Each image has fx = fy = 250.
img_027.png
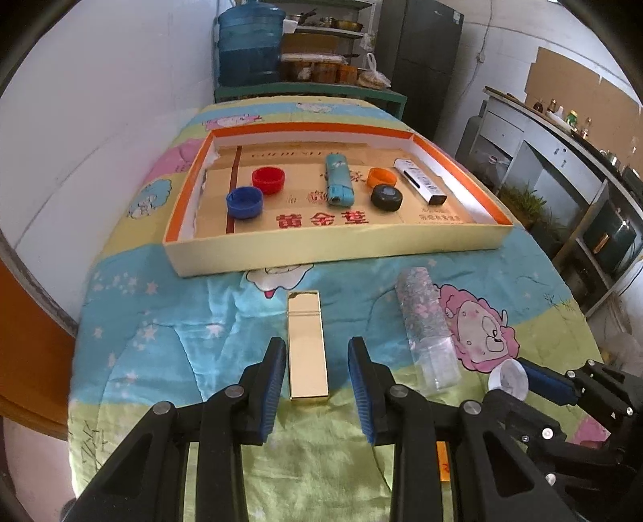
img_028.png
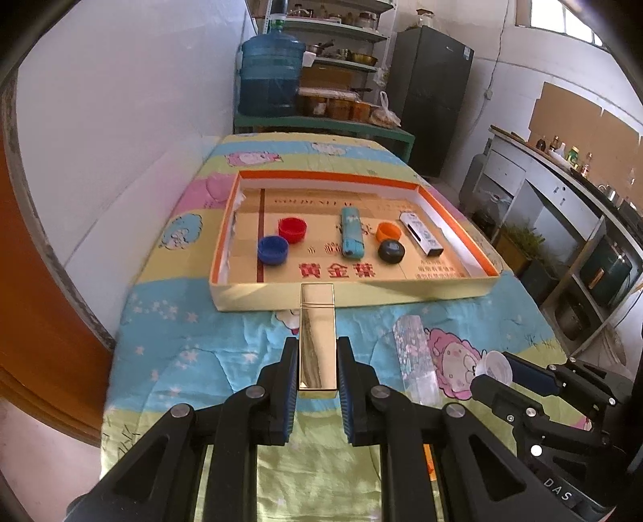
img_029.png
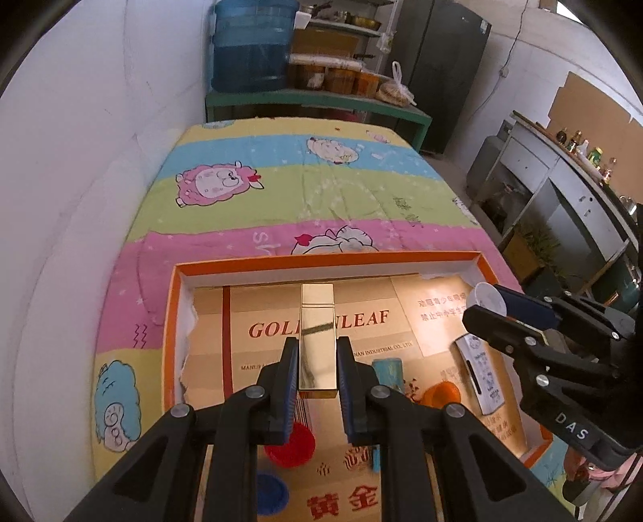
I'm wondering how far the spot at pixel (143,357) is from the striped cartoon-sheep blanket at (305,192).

252 mm

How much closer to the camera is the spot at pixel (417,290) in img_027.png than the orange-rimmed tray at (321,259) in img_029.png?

52 mm

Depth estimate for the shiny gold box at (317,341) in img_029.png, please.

118 mm

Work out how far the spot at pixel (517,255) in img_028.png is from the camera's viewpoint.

1013 mm

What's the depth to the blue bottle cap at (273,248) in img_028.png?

239 mm

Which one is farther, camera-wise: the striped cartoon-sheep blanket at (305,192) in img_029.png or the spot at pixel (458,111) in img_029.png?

The spot at pixel (458,111) in img_029.png

